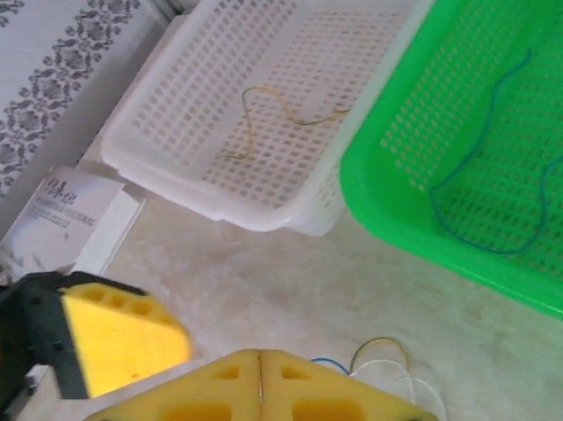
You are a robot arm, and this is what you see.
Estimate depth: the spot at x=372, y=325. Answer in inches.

13.4in

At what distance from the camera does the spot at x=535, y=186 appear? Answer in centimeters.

33.2cm

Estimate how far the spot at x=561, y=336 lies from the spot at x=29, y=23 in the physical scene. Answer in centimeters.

71.4cm

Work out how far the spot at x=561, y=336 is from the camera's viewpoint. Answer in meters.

0.286m

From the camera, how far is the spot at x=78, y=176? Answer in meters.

0.555m

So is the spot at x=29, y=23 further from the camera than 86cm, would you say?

no

